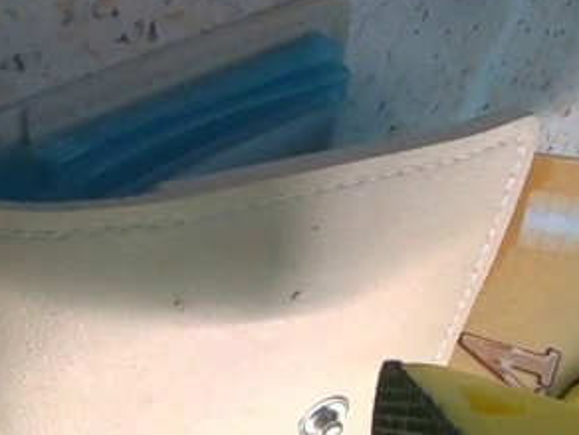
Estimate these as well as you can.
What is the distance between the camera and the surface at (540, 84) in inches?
roughly 8.2 inches
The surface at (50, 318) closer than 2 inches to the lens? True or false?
false
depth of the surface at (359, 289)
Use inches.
roughly 4.3 inches
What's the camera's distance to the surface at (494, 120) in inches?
roughly 4.1 inches
